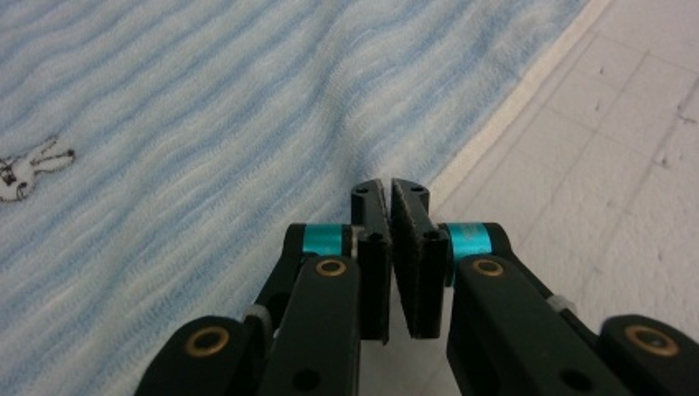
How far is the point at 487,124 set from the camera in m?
0.131

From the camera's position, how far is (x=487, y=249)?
0.251ft

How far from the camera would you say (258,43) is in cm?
15.8

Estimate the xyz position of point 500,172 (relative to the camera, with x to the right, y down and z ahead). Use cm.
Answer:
(5.1, -0.9, 12.1)

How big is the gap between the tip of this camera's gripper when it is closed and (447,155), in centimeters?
3.6

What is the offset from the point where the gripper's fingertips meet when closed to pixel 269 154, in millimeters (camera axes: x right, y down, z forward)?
(-38, -22, 18)

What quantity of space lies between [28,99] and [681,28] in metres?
0.274

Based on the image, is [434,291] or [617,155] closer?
[434,291]

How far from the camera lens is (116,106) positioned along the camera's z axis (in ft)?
0.482

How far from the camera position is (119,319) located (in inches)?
4.20

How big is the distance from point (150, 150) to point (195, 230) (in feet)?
0.134

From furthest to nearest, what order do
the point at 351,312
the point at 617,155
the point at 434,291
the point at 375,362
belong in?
the point at 617,155, the point at 375,362, the point at 434,291, the point at 351,312

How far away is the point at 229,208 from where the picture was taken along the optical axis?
122 millimetres

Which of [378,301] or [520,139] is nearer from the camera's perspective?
[378,301]

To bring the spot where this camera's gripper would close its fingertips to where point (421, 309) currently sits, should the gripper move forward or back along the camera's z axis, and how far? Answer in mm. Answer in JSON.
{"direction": "back", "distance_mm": 34}

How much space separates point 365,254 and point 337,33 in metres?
0.118

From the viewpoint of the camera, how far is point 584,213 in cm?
11.3

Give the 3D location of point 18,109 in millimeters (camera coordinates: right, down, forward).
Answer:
(-139, -37, 150)

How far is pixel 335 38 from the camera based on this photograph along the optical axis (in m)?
0.156

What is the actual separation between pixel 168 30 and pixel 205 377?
0.170 meters

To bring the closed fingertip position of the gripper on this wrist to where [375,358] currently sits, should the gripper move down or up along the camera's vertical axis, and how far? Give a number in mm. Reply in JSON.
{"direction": "down", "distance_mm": 37}

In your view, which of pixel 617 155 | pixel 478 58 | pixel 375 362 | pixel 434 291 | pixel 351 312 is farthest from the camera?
pixel 478 58

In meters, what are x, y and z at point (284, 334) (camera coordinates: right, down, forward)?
(-0.009, 0.020, 0.052)

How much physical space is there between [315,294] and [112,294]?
0.085m

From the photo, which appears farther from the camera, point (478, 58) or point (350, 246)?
point (478, 58)

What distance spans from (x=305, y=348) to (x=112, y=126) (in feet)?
0.450

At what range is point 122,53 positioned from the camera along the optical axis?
0.161 m
